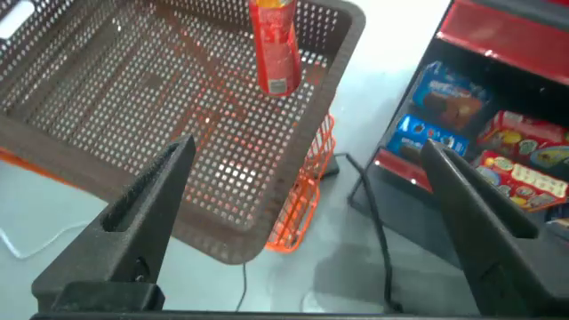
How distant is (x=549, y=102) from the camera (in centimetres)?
61.8

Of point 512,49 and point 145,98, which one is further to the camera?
point 145,98

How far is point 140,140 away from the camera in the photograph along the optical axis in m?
0.425

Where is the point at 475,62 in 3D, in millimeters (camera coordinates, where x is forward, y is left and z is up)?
(638, -416, 218)

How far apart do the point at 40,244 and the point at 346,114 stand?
53.62 inches

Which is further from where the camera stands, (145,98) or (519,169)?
(519,169)

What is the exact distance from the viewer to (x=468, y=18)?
324 millimetres

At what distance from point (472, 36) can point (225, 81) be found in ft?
1.069

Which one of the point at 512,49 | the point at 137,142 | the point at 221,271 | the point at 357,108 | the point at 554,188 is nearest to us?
the point at 512,49

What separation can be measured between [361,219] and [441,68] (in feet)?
2.239

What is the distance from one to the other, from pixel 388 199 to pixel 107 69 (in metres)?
0.991

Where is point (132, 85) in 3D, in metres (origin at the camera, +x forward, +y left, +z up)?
(0.458, 0.237, 0.120)

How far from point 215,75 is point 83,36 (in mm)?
250

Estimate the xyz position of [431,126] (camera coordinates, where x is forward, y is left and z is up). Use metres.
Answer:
(0.619, -0.311, 0.076)

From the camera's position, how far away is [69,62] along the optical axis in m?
0.475

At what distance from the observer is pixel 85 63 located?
476 mm

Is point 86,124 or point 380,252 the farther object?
point 380,252

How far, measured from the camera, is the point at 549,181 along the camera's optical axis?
573 mm

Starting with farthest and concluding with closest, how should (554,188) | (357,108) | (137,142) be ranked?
1. (357,108)
2. (554,188)
3. (137,142)

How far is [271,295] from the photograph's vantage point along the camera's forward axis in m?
1.019

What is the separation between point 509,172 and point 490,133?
0.092 metres

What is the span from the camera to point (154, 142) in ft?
1.389

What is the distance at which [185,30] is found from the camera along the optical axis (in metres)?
0.489
